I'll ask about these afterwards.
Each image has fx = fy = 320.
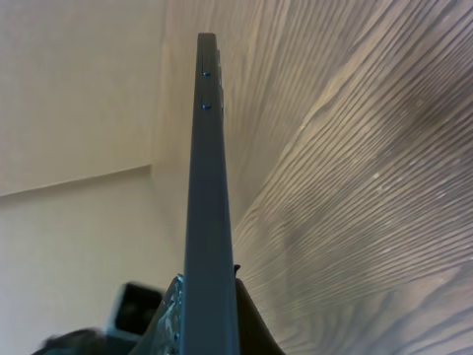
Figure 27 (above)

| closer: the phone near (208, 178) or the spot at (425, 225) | The phone near (208, 178) |
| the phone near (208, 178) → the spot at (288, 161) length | 27 centimeters |
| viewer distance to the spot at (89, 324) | 76 centimeters |
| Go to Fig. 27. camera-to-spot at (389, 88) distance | 23 centimeters |
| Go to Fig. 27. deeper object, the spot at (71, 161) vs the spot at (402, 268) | The spot at (71, 161) |
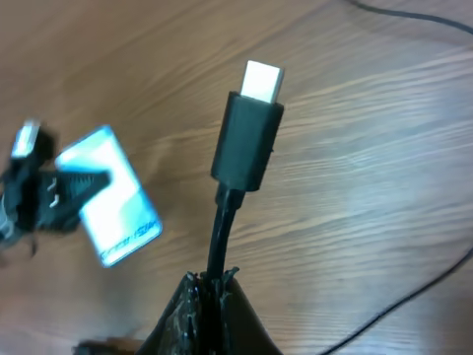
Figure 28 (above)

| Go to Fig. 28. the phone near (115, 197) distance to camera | 36 centimeters |
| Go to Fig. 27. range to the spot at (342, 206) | 30 centimeters |
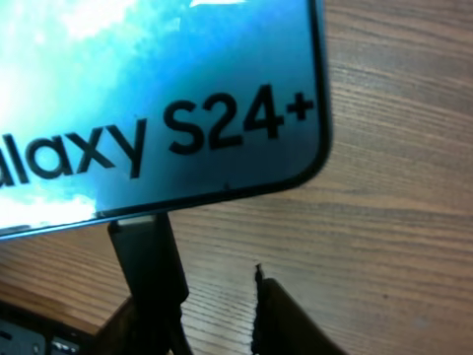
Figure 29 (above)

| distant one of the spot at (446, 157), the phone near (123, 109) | The spot at (446, 157) |
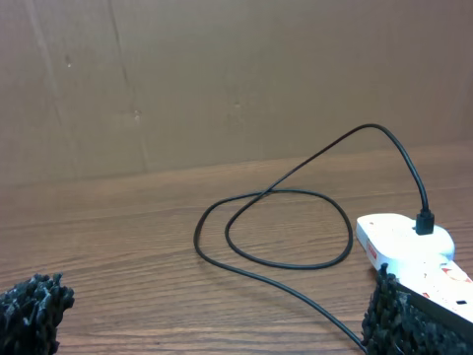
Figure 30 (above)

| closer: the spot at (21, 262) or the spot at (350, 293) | The spot at (350, 293) |
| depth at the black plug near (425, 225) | 29 centimeters |
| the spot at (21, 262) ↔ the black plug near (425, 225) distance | 48 centimeters |
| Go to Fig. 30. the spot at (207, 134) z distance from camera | 61 centimeters |
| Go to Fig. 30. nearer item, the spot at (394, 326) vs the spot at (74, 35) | The spot at (394, 326) |
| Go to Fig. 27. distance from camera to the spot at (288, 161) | 35 centimeters |
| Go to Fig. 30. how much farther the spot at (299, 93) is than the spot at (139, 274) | 22 centimeters |
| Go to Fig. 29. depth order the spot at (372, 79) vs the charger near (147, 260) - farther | The spot at (372, 79) |
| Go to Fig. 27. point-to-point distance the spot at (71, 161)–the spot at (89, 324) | 41 centimeters |
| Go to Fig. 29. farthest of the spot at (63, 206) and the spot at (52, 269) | The spot at (52, 269) |
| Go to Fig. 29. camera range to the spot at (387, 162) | 26 centimeters |
